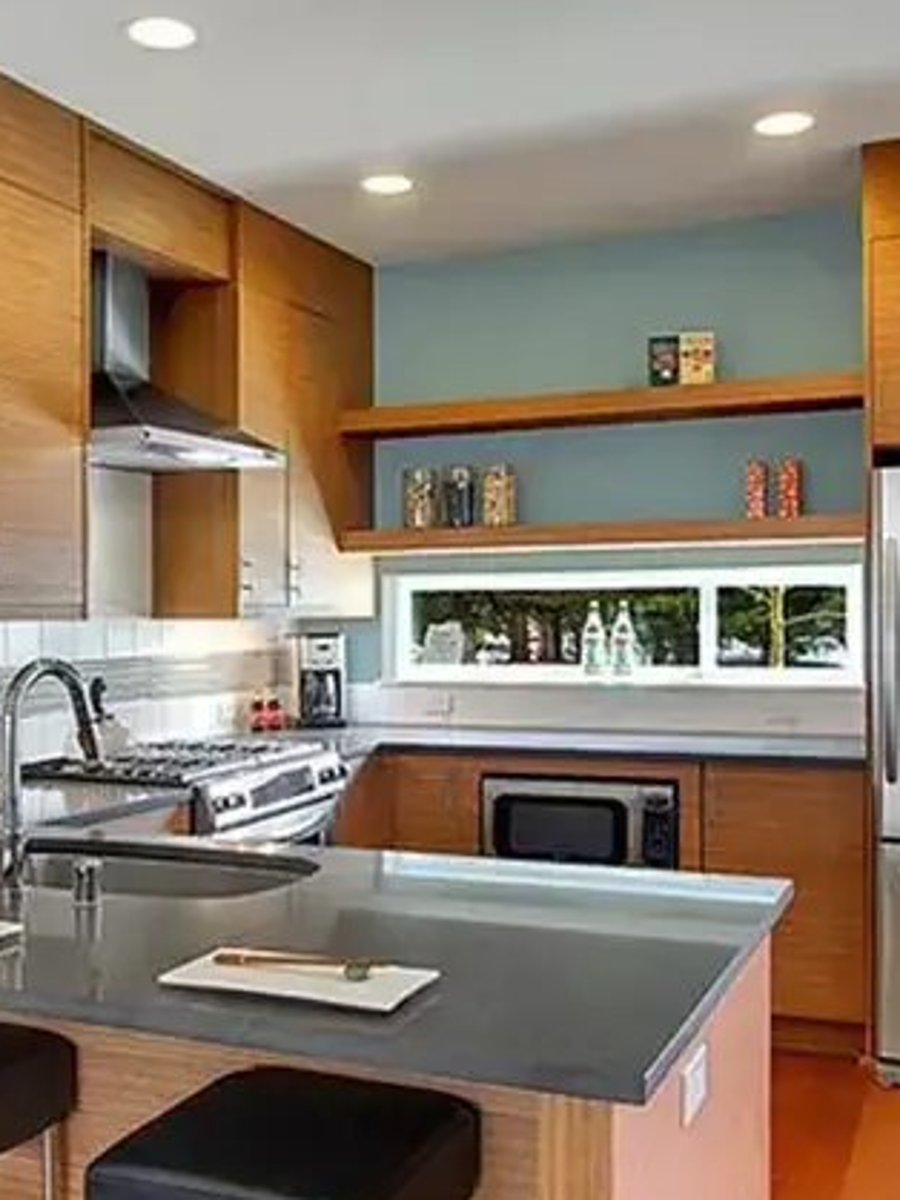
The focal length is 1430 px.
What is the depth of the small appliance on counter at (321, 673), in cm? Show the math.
Edges: (321, 631), (323, 728)
Physical span ≈ 35.1 cm
Span in the image = √((323 − 321)² + (728 − 631)²) = 97 px
Depth = focal length × physical span ÷ span in the image = 1430 × 35.1 ÷ 97 = 517.5 cm
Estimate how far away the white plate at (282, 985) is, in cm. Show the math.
Edges: (173, 968), (422, 992)
Physical span ≈ 28.1 cm
Span in the image = √((422 − 173)² + (992 − 968)²) = 250 px
Depth = focal length × physical span ÷ span in the image = 1430 × 28.1 ÷ 250 = 160.7 cm
